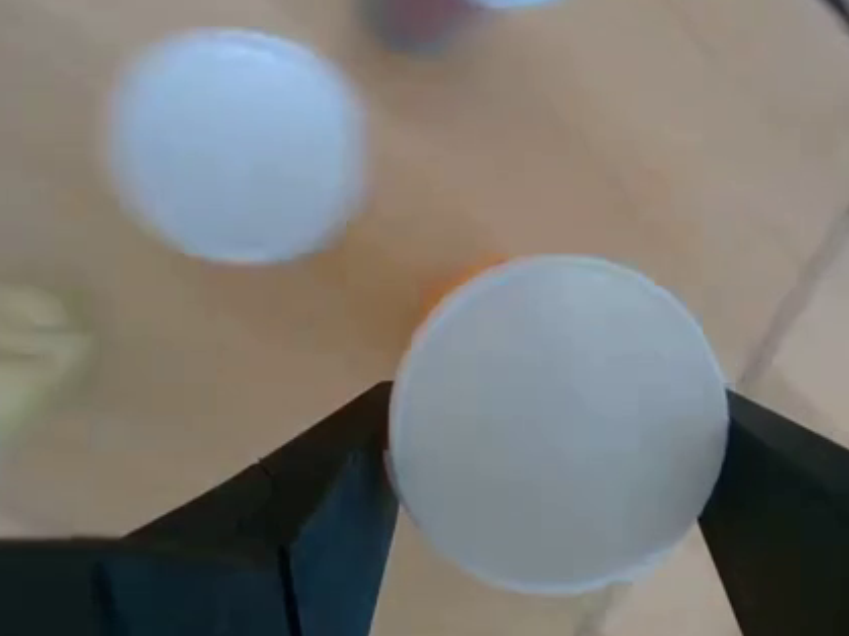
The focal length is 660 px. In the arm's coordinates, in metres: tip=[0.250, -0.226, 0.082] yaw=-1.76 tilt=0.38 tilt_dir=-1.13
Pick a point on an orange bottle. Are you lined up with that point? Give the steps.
Orange bottle: pixel (558, 424)
Going straight down, the gripper lands at: (545, 408)
Gap right in the picture ≈ -0.008 m
Gap up in the picture ≈ 0.006 m (measured parallel to the ground, though from here the point appears below the landing spot)
Picture right, in the arm's axes = (cos(yaw), sin(yaw)) = (cos(-1.76), sin(-1.76)) = (-0.188, -0.982)
Picture up, in the arm's axes = (-sin(yaw), cos(yaw)) = (0.982, -0.188)
Move = gap right × picture right + gap up × picture up = -0.008 × (-0.188, -0.982) + 0.006 × (0.982, -0.188) = (0.007, 0.007) m
Target = tip + move = (0.250, -0.226) + (0.007, 0.007) = (0.257, -0.219) m
Length of the move = √(0.007² + 0.007²) = 0.010 m
Lined up (within 0.02 m)? 0.010 < 0.02, so yes
